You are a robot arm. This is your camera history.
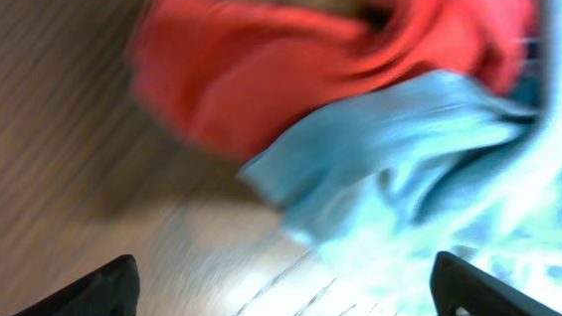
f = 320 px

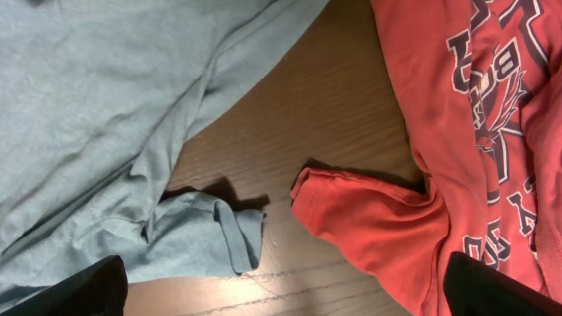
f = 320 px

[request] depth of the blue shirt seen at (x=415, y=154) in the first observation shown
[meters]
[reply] 0.112 meters, roughly.
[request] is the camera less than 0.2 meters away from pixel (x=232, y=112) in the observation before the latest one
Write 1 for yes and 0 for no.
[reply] 1
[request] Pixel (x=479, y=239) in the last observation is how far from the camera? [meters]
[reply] It's about 0.263 meters away.
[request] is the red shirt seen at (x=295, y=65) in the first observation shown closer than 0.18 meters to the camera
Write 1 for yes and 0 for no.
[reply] 1
